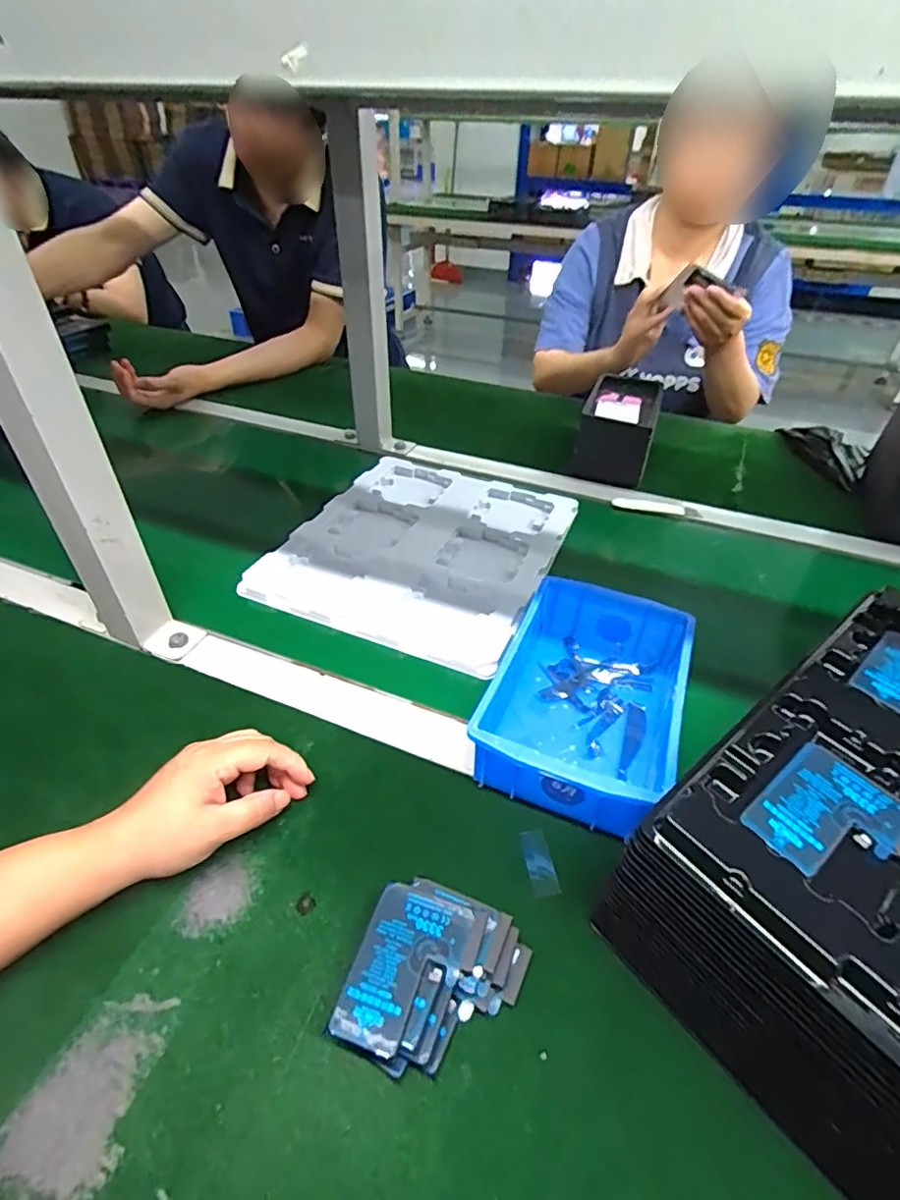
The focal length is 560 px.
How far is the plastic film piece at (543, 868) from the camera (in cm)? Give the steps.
Endpoints: (529, 831), (549, 897)
Actual size ≈ 4.5 cm
Apparent size = √((549 - 529)² + (897 - 831)²) = 69 px
Distance = focal length · actual size / apparent size = 560 · 4.5 / 69 = 36.5 cm
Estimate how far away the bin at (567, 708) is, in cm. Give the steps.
Endpoints: (632, 595), (548, 812)
Actual size ≈ 18.1 cm
Apparent size = √((632 - 548)² + (812 - 595)²) = 233 px
Distance = focal length · actual size / apparent size = 560 · 18.1 / 233 = 43.5 cm
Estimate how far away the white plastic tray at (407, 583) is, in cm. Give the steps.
Endpoints: (243, 572), (500, 660)
Actual size ≈ 30.6 cm
Apparent size = √((500 - 243)² + (660 - 572)²) = 272 px
Distance = focal length · actual size / apparent size = 560 · 30.6 / 272 = 63.0 cm
